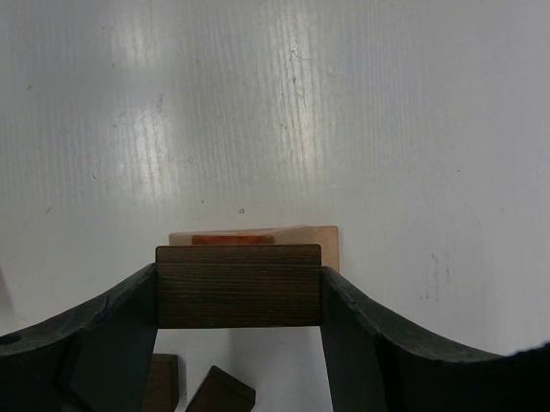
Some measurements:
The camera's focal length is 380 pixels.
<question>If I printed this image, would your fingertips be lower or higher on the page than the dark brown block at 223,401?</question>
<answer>Higher.</answer>
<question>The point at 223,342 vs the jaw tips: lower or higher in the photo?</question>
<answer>Lower.</answer>
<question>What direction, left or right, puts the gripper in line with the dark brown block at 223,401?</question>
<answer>Left.</answer>
